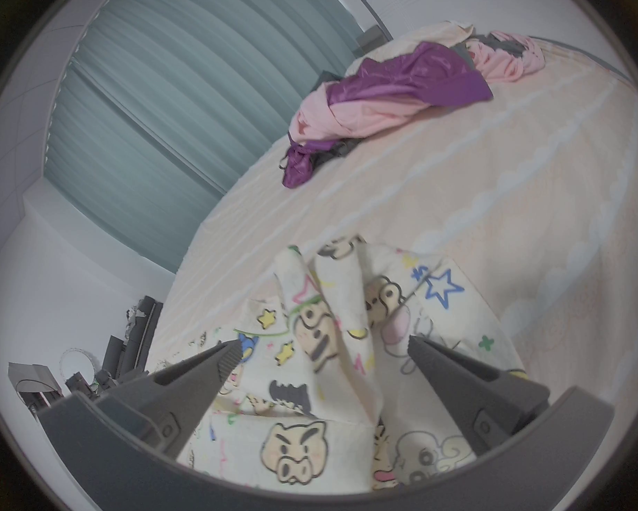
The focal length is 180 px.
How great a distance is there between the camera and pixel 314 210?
0.244 metres

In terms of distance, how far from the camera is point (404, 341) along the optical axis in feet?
0.328

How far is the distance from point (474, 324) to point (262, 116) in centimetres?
159.8

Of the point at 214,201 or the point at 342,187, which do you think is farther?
the point at 214,201

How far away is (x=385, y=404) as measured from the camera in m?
0.085

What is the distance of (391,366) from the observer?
97 mm

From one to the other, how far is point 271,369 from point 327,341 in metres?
0.071

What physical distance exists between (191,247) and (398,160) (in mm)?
1292

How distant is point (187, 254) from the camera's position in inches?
39.60

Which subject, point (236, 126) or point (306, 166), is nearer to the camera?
point (306, 166)

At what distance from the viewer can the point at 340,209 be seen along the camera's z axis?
20.8 centimetres

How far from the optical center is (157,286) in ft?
6.010

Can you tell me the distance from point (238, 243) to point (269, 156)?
640 mm

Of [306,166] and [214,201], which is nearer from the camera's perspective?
[306,166]

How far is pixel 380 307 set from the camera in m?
0.116

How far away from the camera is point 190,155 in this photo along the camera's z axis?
1.192m

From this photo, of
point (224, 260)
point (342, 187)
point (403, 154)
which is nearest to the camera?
point (403, 154)

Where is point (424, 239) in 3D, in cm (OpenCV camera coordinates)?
(8.0, -1.2, 12.4)

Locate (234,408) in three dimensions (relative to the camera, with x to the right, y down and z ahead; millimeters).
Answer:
(-88, 158, 141)

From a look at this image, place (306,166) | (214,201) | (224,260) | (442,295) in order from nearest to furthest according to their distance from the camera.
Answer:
(442,295)
(306,166)
(224,260)
(214,201)

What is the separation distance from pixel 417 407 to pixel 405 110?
317mm

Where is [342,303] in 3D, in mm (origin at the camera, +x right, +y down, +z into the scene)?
(14, 28, 104)

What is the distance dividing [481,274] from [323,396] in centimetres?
11.7
